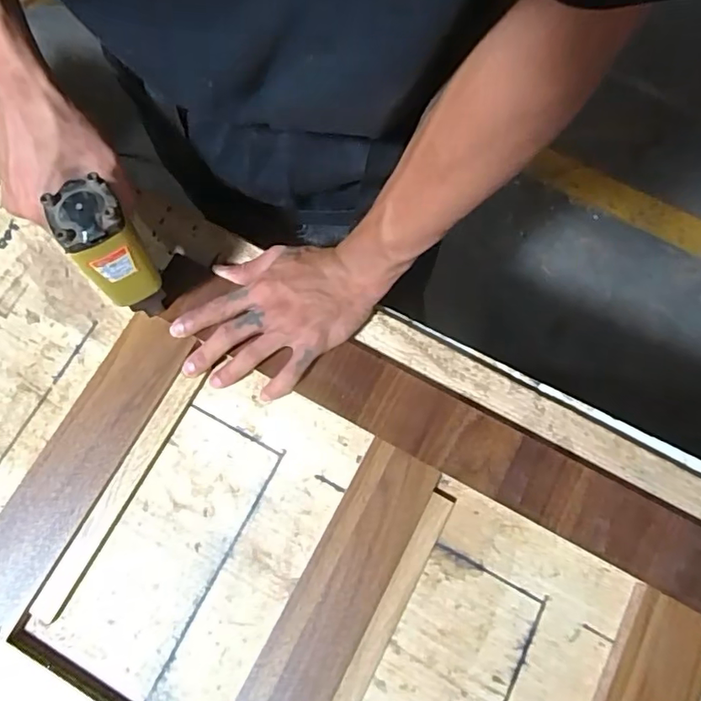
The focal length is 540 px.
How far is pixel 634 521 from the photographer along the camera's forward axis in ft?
1.455

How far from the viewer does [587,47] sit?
27.5 cm

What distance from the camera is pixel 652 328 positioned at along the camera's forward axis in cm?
143.9

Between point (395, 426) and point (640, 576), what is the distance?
0.218 metres

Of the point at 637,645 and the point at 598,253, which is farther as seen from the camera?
the point at 598,253

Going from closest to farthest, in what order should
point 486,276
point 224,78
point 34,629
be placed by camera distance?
point 224,78 < point 34,629 < point 486,276

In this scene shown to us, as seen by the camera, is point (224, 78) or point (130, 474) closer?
point (224, 78)

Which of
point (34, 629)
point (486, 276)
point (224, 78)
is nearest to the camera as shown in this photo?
point (224, 78)

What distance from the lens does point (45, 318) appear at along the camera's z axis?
18.29 inches

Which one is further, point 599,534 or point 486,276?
point 486,276

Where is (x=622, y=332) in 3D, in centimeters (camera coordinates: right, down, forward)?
(69.1, -4.4, 143.8)

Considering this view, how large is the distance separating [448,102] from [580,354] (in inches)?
49.36

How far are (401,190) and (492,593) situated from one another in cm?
31.6

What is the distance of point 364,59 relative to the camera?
0.297 m

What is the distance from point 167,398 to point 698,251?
1.530m

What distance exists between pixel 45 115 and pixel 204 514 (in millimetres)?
311

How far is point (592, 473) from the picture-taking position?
45.5 cm

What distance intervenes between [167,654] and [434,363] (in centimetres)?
31.9

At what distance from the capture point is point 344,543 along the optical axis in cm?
41.6

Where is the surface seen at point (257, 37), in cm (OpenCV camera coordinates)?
(-5.5, -18.2, 31.1)

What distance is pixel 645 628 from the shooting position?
42.4 cm

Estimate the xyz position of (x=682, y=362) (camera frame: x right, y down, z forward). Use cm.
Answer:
(82.2, 3.1, 141.1)

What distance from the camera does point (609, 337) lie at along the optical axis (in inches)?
56.70
